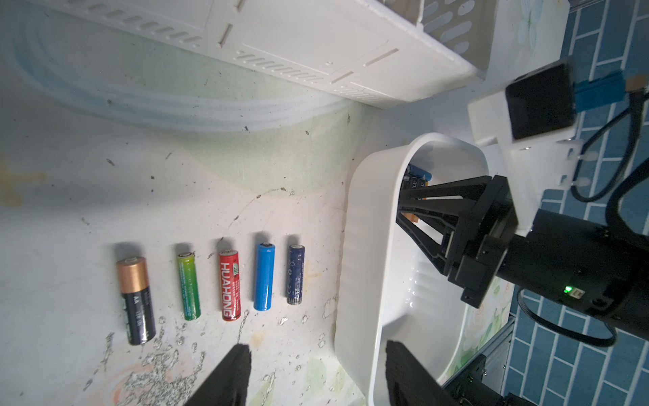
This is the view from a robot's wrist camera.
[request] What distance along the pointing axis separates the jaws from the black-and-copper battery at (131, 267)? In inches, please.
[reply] 1.6
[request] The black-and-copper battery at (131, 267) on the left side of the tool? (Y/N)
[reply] Y
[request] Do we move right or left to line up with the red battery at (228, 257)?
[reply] left
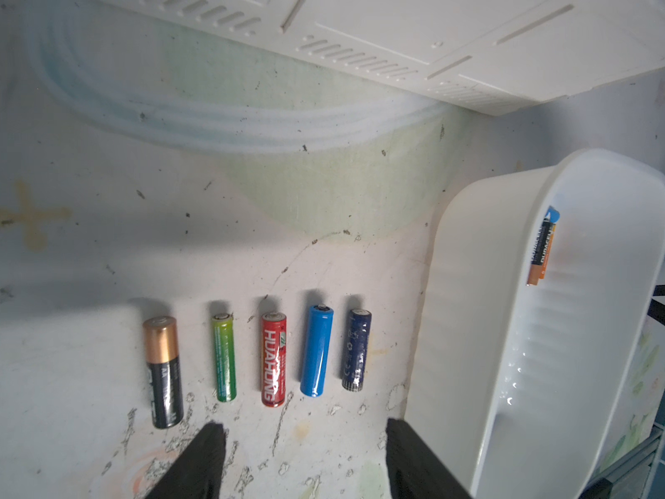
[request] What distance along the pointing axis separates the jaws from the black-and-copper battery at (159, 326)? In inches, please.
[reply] 1.4
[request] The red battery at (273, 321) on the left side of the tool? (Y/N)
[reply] Y
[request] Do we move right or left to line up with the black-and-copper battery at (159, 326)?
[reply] left
